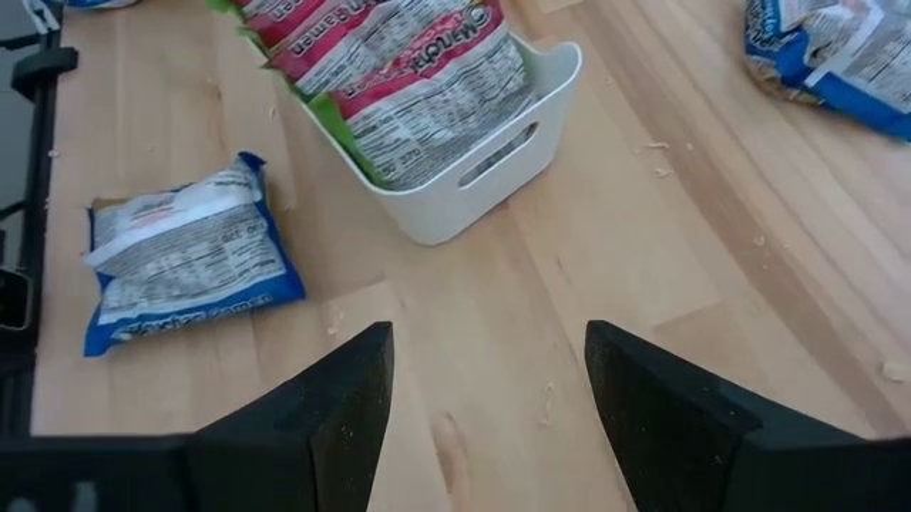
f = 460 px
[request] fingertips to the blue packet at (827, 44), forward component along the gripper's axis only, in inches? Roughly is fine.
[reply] Close to 9 inches.
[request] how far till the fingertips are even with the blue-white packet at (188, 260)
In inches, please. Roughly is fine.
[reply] 7 inches in the pointing direction.
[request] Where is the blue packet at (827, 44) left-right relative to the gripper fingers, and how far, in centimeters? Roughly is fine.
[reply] 23 centimeters to the right, roughly.
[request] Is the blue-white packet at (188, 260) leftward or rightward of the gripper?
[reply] Left, judging by the image.
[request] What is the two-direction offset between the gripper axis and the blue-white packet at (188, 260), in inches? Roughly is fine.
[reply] It's 7 inches to the left and 2 inches down in the gripper's frame.
